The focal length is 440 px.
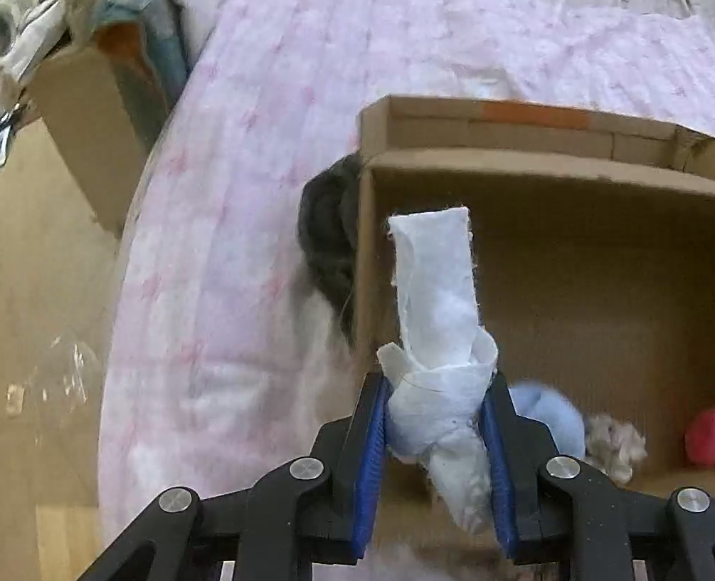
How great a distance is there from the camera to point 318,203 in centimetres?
33.6

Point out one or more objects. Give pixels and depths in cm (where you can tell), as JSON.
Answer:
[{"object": "knotted white cloth roll", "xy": [437, 326], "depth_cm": 10.0}, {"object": "open brown cardboard box", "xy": [615, 283], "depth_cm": 28.1}, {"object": "pink quilted bedspread", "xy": [267, 184], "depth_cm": 41.3}, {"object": "fluffy light-blue plush toy", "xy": [551, 411]}, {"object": "crinkled beige lace scrap", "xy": [615, 440]}, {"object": "smooth pink heart-shaped cushion", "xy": [711, 436], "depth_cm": 21.6}]

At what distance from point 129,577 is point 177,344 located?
0.936 feet

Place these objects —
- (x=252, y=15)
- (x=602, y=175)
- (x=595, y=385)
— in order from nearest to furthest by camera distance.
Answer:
(x=602, y=175) → (x=595, y=385) → (x=252, y=15)

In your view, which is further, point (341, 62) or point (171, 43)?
point (341, 62)

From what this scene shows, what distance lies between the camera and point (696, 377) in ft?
0.841

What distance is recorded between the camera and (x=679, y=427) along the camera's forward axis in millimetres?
249

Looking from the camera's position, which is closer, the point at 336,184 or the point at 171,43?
the point at 336,184

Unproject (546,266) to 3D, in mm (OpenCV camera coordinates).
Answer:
(133, -16, 290)

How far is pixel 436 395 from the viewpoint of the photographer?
9.7 cm

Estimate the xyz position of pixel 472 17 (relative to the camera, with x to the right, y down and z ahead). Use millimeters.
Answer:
(167, -437, 585)

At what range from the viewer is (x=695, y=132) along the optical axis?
292mm

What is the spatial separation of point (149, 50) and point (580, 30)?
66.8 cm

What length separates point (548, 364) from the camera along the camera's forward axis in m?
0.276

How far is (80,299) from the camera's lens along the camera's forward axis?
39.10 inches

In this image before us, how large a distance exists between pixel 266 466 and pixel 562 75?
1.861 feet

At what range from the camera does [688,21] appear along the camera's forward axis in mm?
643

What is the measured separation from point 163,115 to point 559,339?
0.479 m
